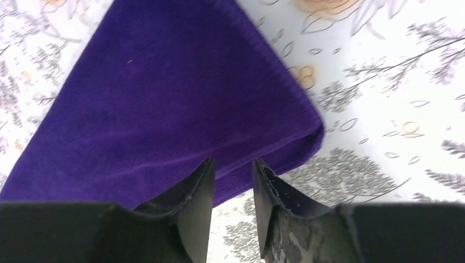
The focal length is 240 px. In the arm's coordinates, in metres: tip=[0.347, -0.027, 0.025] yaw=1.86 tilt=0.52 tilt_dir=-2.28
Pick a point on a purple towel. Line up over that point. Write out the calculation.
Purple towel: pixel (181, 93)
Where the gripper would land: (239, 151)
Gap right in the picture ≈ -0.040 m
Gap up in the picture ≈ 0.037 m
Picture right, in the arm's axes = (cos(yaw), sin(yaw)) = (cos(1.86), sin(1.86)) = (-0.285, 0.958)
Picture up, in the arm's axes = (-sin(yaw), cos(yaw)) = (-0.958, -0.285)
Move = gap right * picture right + gap up * picture up = -0.040 * (-0.285, 0.958) + 0.037 * (-0.958, -0.285) = (-0.024, -0.049) m
New position = tip + move = (0.347, -0.027) + (-0.024, -0.049) = (0.323, -0.076) m
Length of the move = sqrt((-0.024)^2 + (-0.049)^2) = 0.055 m
Lined up before moving (within 0.02 m)? 0.055 >= 0.02, so no
